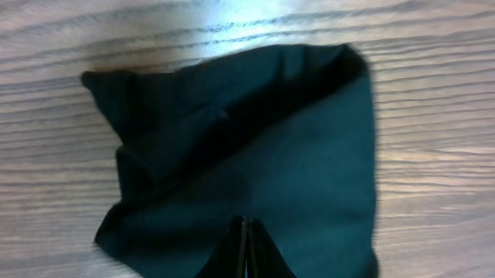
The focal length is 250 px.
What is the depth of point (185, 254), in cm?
19.7
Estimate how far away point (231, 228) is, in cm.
7.9
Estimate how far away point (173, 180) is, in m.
0.181
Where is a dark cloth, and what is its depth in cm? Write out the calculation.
Position in the image: (310, 154)
Opposite edges: (118, 165), (374, 160)
Apparent span = sqrt((374 - 118)^2 + (165 - 160)^2) = 256 px
True span ≈ 20.5 cm
Depth = focal length * true span / apparent span = 250 * 20.5 / 256 = 20.0 cm
